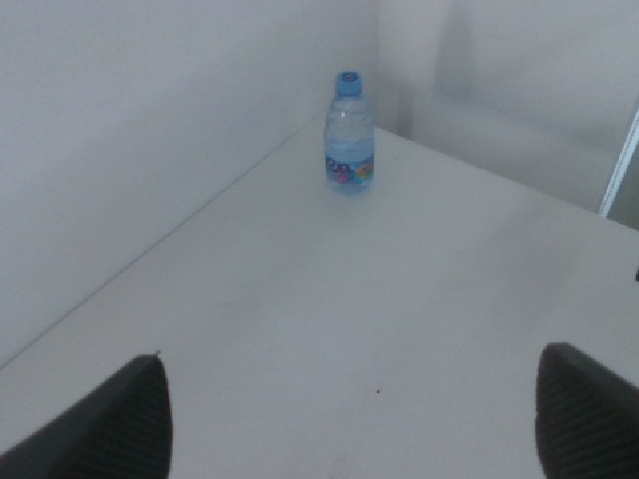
(1) depth check: the spot at pixel (147, 250) vs the spot at pixel (493, 421), which is farther
Solution: the spot at pixel (147, 250)
(2) Depth reading at the spot at pixel (262, 334)? Round it.
Solution: 68 cm
(3) What's farther from the viewpoint: the spot at pixel (622, 39) or the spot at pixel (103, 419)?
Solution: the spot at pixel (622, 39)
(4) Need depth of the spot at pixel (362, 128) from the camera. Round it.
Solution: 73 cm
